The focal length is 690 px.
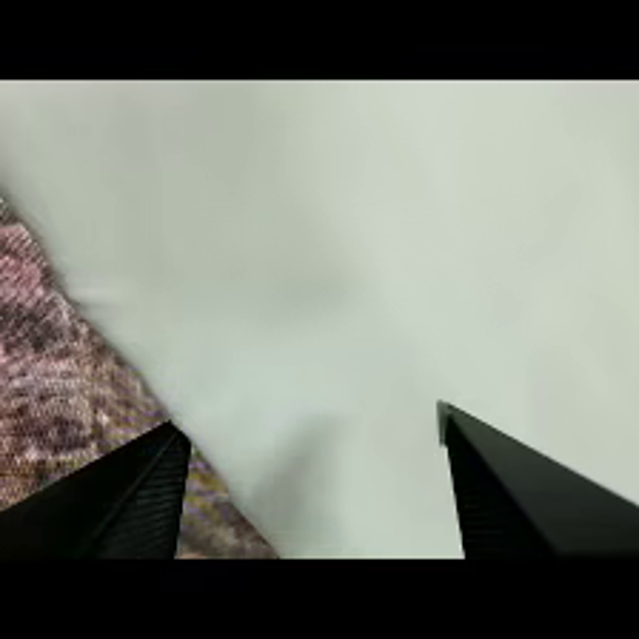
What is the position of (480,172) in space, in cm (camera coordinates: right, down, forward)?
(7.4, -6.4, 27.8)

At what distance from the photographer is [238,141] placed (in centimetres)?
22.1

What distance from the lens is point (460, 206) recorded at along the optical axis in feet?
0.898

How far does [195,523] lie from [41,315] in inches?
3.26

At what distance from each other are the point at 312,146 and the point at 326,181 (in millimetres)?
13

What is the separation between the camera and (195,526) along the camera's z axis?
0.732ft

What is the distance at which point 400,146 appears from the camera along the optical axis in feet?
0.839

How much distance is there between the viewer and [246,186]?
224 mm

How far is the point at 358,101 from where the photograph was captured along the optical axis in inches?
9.59

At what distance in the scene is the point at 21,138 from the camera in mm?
188

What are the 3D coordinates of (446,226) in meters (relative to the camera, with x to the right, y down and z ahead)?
(0.058, -0.041, 0.270)

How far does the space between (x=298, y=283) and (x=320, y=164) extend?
0.042 meters

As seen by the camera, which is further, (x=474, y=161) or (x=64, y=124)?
(x=474, y=161)

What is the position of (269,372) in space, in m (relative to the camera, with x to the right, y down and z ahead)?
(-0.010, 0.014, 0.234)

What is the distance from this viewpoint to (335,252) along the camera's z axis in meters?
0.244

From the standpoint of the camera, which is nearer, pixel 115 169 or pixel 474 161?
pixel 115 169

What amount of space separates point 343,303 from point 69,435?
10.4 cm

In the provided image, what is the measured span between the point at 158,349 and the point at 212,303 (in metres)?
0.023

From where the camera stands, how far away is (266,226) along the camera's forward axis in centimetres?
22.9

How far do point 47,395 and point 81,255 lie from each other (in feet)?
0.137
